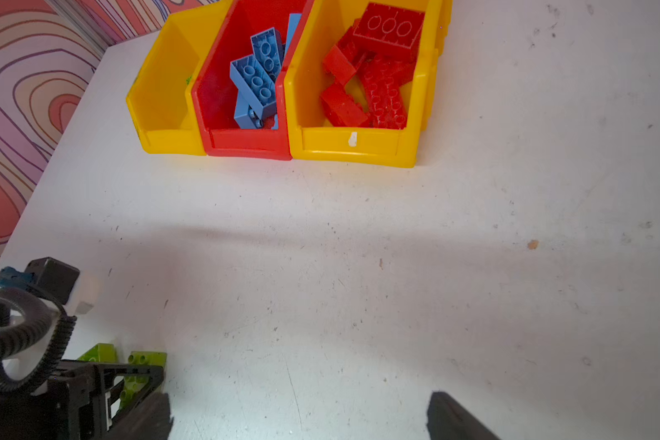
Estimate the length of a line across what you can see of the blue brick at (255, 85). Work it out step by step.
True size ~ 4.0 cm
Edge pixels: (242, 95), (269, 76)
Apparent size = sqrt((269 - 242)**2 + (95 - 76)**2) = 33 px
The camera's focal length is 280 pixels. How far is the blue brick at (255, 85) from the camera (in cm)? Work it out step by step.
Distance from the camera = focal length * true size / apparent size = 280 * 4.0 / 33 = 33.9 cm
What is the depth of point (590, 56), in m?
0.24
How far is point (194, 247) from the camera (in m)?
0.34
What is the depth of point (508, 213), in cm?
22.3
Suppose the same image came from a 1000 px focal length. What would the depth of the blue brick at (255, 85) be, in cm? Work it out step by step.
Distance from the camera = focal length * true size / apparent size = 1000 * 4.0 / 33 = 121.2 cm
